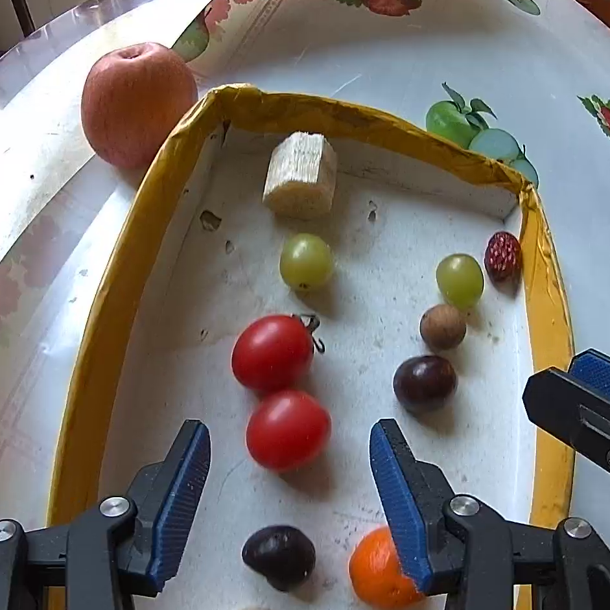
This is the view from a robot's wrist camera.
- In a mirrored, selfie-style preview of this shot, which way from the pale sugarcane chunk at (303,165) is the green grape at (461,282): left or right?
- left
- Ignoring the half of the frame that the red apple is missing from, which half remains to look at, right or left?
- left
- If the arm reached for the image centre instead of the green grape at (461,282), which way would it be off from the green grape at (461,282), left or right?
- left
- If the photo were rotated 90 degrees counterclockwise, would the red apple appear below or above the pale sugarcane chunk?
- below
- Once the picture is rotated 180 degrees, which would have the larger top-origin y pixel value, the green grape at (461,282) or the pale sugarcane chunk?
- the pale sugarcane chunk
